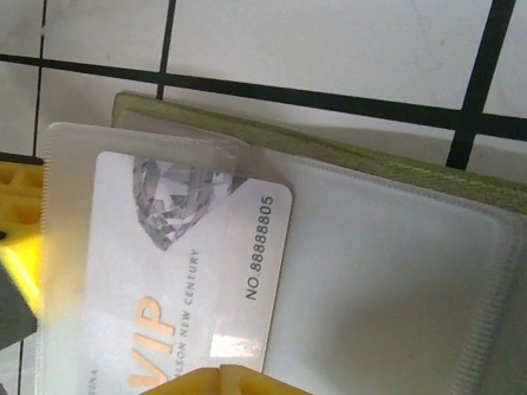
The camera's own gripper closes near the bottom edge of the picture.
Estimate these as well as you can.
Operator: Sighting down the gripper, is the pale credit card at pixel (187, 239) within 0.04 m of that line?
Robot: Yes
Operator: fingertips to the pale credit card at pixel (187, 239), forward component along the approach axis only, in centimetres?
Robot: 3.4 cm.
